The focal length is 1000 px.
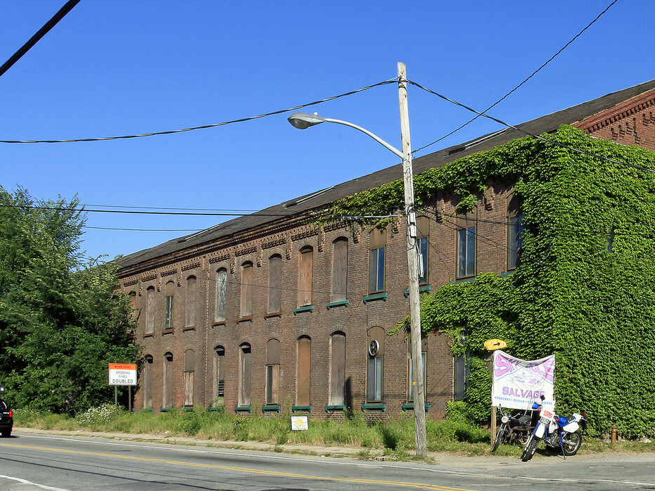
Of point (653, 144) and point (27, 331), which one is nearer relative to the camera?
point (653, 144)

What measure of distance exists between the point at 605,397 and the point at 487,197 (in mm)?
7291

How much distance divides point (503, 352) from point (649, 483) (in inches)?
355

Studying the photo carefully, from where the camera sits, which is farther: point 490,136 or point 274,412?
point 274,412

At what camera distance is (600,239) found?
27053 millimetres

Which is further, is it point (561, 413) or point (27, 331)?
point (27, 331)

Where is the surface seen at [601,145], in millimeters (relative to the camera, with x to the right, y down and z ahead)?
(7782, -2854, 27829)

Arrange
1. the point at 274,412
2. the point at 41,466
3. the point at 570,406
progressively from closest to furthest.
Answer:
the point at 41,466
the point at 570,406
the point at 274,412

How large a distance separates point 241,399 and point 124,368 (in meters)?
5.61

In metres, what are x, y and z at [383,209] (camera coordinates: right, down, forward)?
(1.98, -1.27, 35.17)

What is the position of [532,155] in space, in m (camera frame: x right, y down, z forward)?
(5.85, -2.58, 28.12)

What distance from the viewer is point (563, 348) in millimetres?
26405

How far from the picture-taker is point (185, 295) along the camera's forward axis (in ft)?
165

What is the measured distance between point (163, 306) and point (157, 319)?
86cm

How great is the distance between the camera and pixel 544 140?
27.5m

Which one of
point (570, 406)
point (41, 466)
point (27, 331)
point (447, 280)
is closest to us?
point (41, 466)

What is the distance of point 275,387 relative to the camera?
137 feet

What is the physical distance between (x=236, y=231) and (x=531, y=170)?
20.1 m

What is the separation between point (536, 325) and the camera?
27.3m

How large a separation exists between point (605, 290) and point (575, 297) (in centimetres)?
103

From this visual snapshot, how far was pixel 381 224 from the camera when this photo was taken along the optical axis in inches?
1393

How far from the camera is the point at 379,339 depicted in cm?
3510

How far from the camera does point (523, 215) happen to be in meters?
28.3
